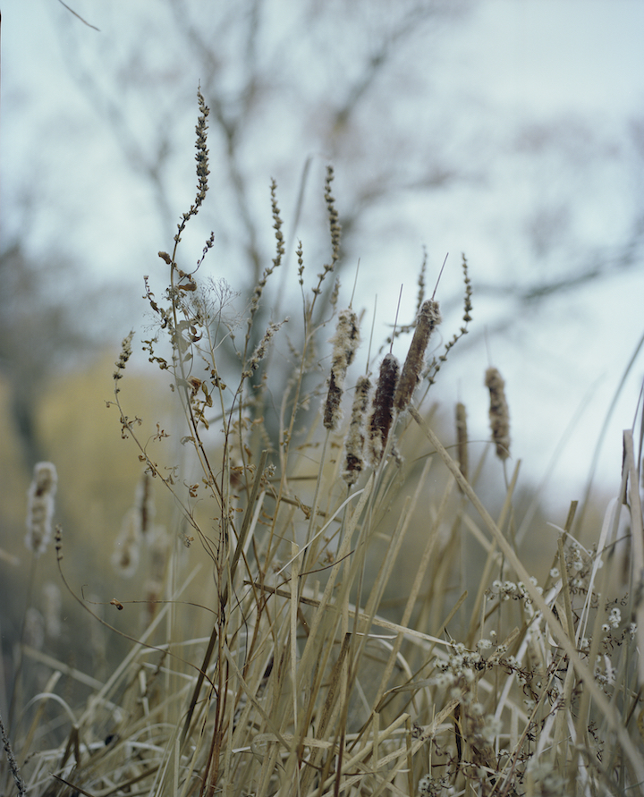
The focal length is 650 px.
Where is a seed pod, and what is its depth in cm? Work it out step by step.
Pixel: (341, 364)
Endpoints: (329, 430), (351, 309)
Apparent span = √((351 - 329)² + (430 - 309)²) = 123 px
Actual span ≈ 15.0 cm
Depth = focal length × actual span / apparent span = 650 × 15.0 / 123 = 79.3 cm
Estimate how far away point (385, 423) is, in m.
0.77
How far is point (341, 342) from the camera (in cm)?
80.0
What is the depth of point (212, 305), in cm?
80.9
